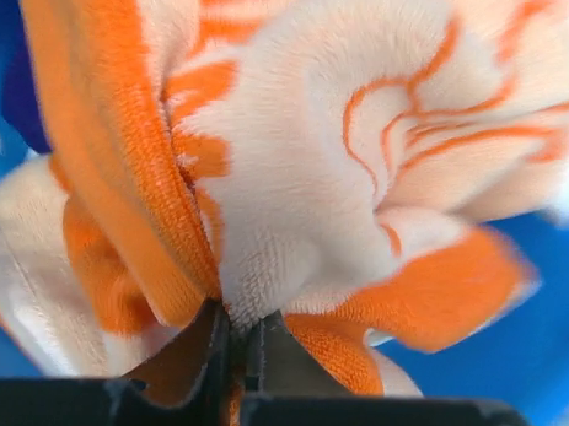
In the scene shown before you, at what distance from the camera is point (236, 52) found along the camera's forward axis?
0.131 m

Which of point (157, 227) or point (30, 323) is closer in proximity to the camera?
point (157, 227)

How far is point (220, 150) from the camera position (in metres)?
0.124

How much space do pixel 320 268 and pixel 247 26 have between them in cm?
7.1

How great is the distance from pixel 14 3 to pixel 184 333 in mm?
196

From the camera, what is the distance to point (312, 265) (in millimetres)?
138

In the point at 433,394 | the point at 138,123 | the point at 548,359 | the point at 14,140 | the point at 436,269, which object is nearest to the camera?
the point at 433,394

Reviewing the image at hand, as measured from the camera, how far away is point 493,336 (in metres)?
0.226

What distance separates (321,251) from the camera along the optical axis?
5.43 inches

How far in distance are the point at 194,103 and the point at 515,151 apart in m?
0.127

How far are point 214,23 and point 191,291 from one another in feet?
0.243

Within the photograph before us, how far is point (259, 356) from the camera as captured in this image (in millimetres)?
91

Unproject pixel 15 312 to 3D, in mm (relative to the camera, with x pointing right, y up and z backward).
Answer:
(-106, -39, -183)

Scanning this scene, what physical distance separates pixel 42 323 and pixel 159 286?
77 mm

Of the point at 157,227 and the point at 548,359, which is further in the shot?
the point at 548,359

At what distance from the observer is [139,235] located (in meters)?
0.135

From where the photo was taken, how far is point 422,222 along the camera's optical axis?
17.9cm

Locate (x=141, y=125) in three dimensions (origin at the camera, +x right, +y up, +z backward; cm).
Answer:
(-3.6, 2.2, -12.2)

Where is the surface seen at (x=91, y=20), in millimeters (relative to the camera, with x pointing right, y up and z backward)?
(-50, 50, -125)

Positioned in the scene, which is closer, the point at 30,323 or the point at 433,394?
the point at 433,394

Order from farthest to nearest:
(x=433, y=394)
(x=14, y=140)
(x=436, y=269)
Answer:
(x=14, y=140) → (x=436, y=269) → (x=433, y=394)

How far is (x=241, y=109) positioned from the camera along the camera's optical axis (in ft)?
0.413
